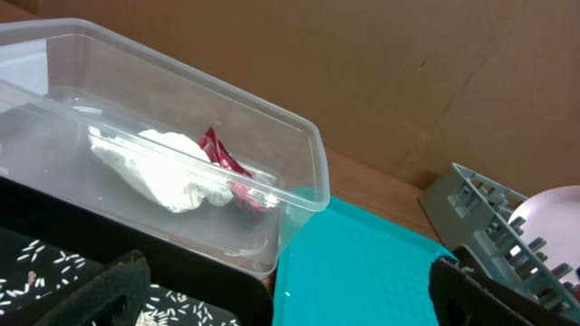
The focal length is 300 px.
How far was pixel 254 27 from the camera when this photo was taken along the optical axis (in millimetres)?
522

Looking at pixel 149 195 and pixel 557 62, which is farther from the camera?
pixel 557 62

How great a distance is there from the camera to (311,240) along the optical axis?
0.367 metres

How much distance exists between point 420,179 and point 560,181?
1.047ft

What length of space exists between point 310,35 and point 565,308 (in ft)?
1.707

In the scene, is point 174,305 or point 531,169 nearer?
point 174,305

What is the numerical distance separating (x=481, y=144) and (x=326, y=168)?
1.633ft

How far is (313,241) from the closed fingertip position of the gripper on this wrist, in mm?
280

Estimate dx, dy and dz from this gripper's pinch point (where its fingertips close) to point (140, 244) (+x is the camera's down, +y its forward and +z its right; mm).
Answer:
(28, 129, -115)

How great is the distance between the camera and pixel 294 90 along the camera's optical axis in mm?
577

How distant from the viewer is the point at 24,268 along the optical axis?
0.204m

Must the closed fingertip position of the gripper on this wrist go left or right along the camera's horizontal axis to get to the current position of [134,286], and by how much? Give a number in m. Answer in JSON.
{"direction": "left", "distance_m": 0.046}

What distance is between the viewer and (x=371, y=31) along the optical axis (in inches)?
20.34

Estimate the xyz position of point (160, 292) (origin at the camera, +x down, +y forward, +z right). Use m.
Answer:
(0.102, 0.233, -0.104)

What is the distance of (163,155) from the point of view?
0.714 ft

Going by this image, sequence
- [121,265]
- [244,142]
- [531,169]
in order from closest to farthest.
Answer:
1. [121,265]
2. [244,142]
3. [531,169]

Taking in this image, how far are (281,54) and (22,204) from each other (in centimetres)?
44.1

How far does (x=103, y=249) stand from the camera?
227 millimetres

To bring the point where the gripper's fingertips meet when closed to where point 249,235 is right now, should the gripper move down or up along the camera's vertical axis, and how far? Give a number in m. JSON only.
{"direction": "down", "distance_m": 0.036}

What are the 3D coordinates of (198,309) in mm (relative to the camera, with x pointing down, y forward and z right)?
(117, 236, -74)

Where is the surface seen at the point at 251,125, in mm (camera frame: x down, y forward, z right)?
(-52, 395, -53)

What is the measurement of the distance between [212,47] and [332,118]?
26.7 cm

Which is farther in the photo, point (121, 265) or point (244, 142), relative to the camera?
point (244, 142)

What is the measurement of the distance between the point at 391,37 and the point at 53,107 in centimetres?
50.5

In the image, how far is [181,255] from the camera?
227mm

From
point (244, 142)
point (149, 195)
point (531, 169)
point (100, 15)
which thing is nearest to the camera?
point (149, 195)

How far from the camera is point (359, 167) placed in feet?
2.074
